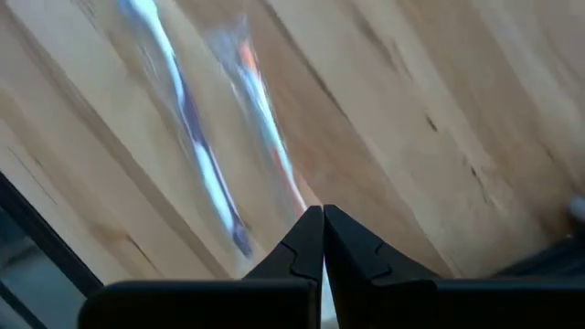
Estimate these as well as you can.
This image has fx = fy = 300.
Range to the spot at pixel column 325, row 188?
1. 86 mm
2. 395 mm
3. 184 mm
3
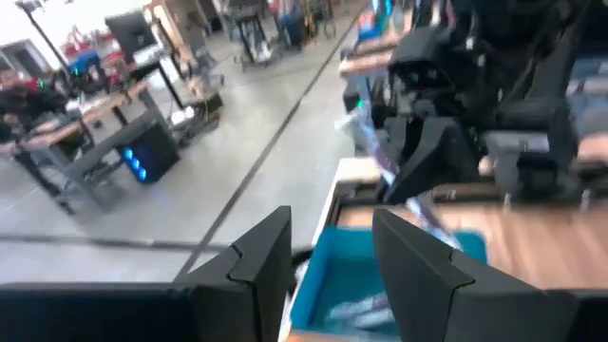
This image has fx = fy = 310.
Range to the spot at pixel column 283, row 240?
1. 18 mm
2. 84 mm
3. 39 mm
2
